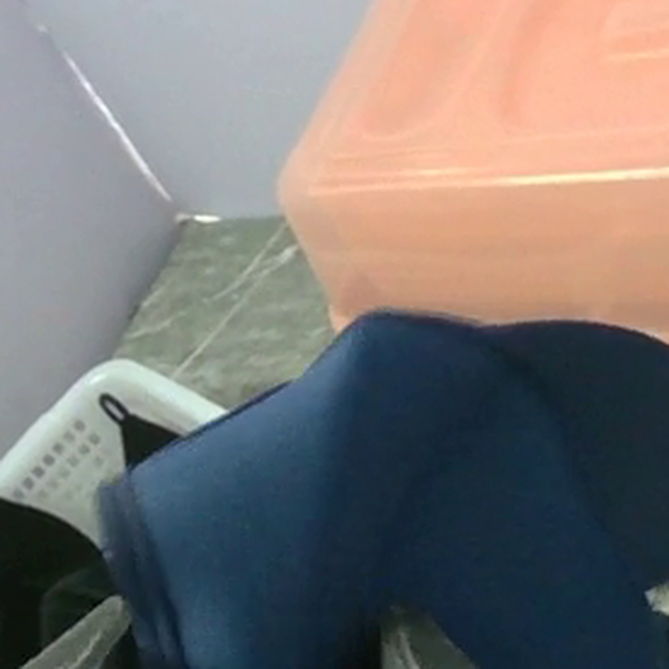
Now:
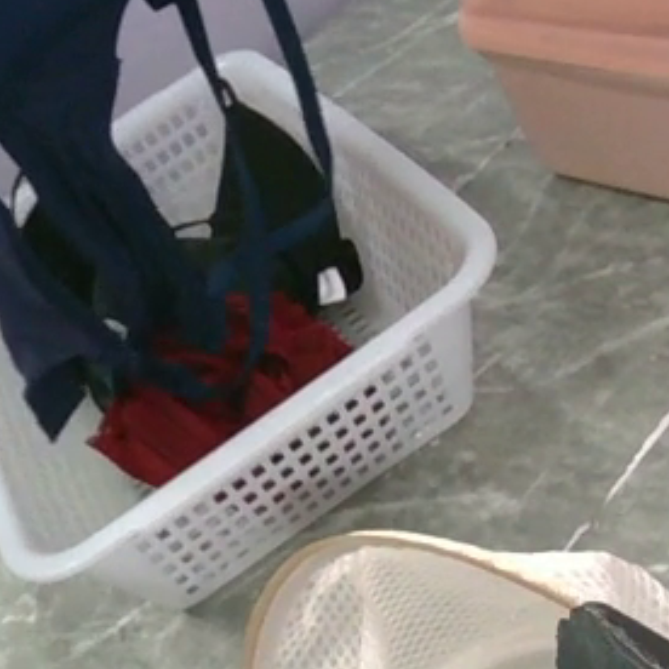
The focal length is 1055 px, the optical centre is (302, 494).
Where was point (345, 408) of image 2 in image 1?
out of view
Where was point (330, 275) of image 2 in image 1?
hidden
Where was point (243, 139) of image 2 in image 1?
[146, 449]
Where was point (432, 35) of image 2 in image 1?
[271, 277]
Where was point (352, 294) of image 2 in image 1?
hidden
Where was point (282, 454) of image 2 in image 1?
out of view
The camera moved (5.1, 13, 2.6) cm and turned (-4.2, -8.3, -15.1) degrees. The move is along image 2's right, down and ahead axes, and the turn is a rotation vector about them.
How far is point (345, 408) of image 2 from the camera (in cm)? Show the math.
Same point in image 1: out of view, so can't triangulate
Depth by eye ≈ 47.6 cm
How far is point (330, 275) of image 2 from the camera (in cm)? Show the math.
Same point in image 1: hidden, so can't triangulate
Depth by eye ≈ 60.6 cm
